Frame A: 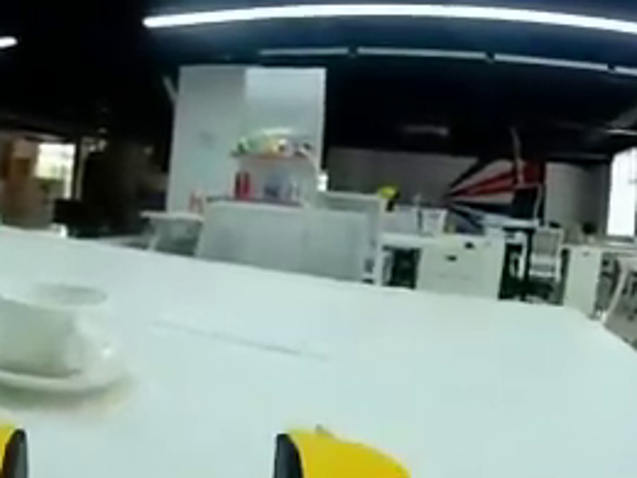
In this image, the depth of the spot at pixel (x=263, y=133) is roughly 4.62 m.
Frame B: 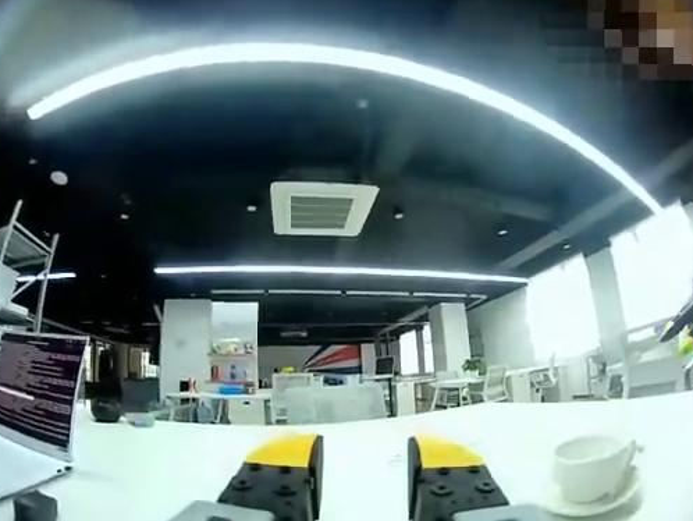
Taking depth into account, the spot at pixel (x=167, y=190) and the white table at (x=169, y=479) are 2.86 m apart.
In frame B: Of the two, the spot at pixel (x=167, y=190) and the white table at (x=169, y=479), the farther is the spot at pixel (x=167, y=190).
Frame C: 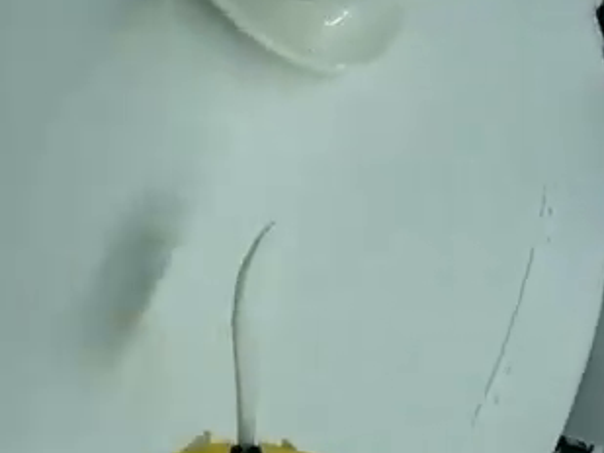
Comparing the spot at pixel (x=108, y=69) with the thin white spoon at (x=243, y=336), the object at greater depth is the thin white spoon at (x=243, y=336).
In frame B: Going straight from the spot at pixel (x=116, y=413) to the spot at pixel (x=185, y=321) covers 4.92 m.
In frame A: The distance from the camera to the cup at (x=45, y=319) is 0.34 m.
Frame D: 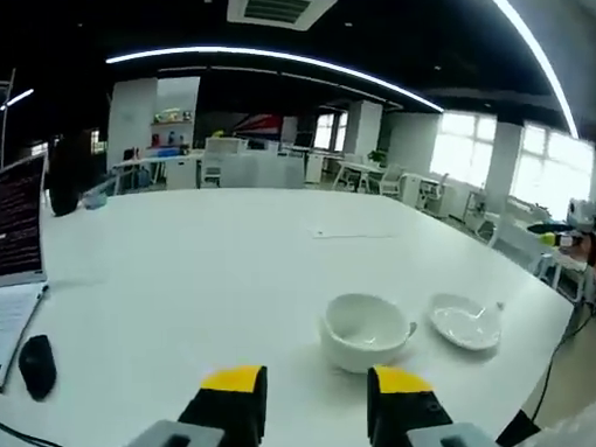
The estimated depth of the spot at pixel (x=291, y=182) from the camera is 1.37 m.
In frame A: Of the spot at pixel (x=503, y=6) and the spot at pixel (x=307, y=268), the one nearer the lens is the spot at pixel (x=307, y=268).
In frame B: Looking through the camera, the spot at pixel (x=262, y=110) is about 1.96 m away.
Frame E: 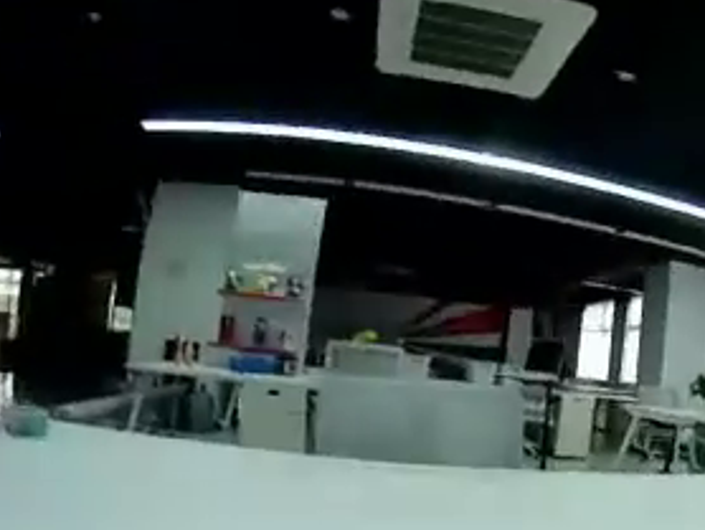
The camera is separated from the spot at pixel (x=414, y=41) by 2.66 m.
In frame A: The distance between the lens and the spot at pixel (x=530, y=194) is 3.44 m.
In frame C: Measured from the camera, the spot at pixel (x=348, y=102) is 0.24 m away.
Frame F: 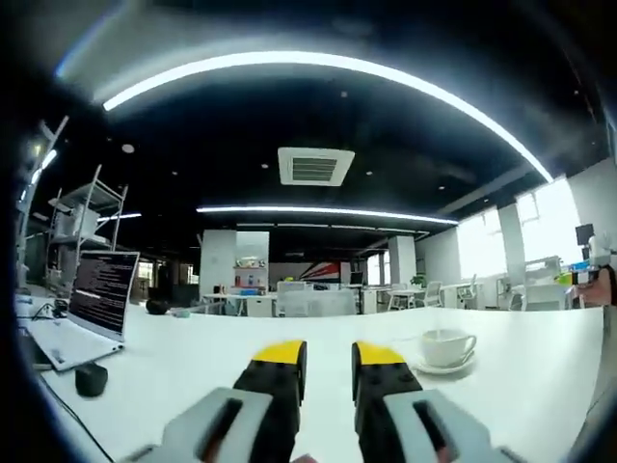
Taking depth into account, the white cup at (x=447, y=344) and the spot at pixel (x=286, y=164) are 2.74 m apart.
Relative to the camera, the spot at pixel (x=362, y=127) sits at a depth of 2.15 m.
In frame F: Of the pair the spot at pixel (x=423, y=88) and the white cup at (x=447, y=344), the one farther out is the spot at pixel (x=423, y=88).
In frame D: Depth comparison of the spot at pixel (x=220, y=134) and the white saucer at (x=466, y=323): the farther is the spot at pixel (x=220, y=134).
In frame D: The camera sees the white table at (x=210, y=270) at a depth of 0.44 m.
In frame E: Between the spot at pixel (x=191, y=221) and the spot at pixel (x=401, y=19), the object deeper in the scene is the spot at pixel (x=191, y=221).
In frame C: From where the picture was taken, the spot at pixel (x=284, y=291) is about 0.21 m away.
